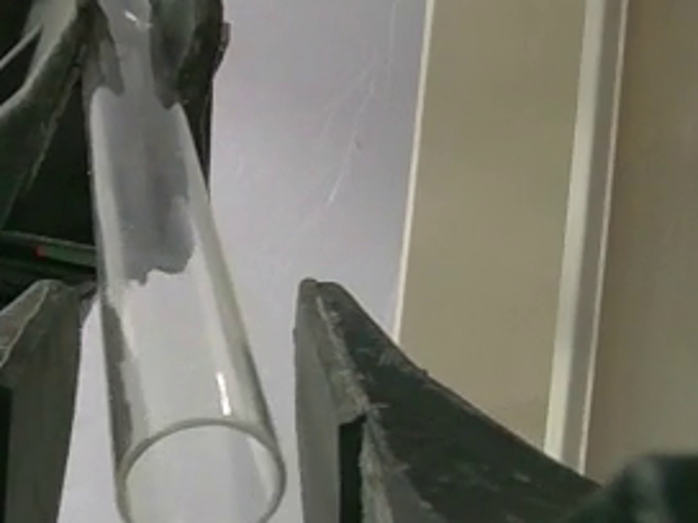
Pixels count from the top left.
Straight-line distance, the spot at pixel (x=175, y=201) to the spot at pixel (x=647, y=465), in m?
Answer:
Approximately 0.139 meters
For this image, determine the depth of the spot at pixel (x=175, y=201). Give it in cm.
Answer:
Approximately 17.0 centimeters
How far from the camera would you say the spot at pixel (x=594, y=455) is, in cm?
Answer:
Approximately 40.6 centimeters
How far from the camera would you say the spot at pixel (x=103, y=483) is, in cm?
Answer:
Approximately 79.3 centimeters
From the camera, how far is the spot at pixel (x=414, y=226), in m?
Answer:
Approximately 0.569 meters
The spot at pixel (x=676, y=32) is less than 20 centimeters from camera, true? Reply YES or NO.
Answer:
NO
